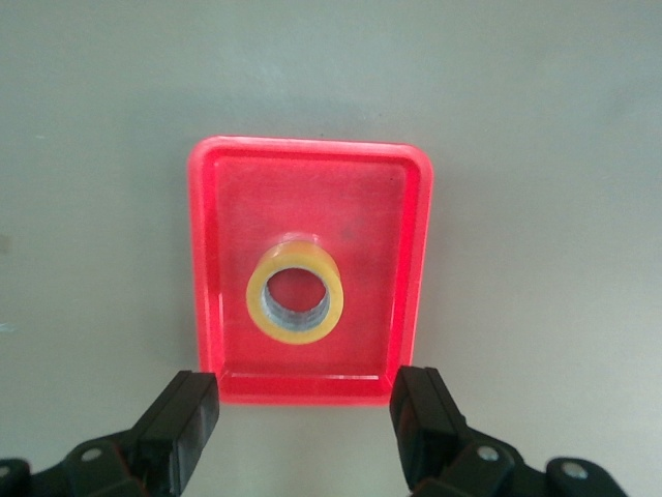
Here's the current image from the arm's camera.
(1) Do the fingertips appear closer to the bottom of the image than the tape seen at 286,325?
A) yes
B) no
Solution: A
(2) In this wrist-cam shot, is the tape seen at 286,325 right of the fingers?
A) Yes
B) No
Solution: B
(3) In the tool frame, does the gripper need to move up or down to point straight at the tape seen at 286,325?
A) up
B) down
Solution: B
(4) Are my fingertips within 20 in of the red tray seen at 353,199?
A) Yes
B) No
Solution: A
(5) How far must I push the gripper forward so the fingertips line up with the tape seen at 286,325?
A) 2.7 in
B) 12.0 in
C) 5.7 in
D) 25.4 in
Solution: B
